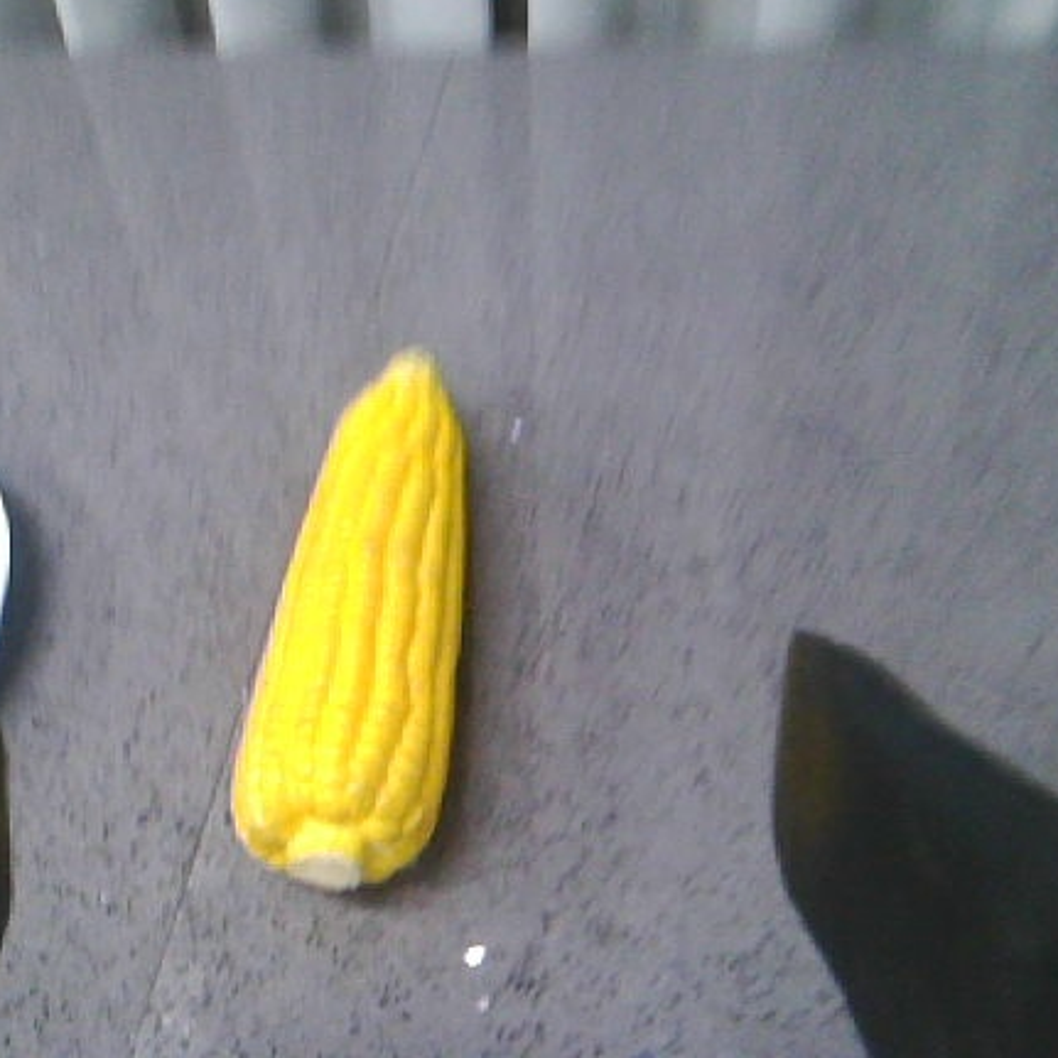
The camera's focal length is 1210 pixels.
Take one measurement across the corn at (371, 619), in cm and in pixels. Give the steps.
Physical size ≈ 4.7 cm
Endpoints: (279, 602), (457, 636)
Apparent size = √((457 - 279)² + (636 - 602)²) = 181 px
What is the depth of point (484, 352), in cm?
44.3
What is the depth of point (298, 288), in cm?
48.4
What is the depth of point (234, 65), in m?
0.642
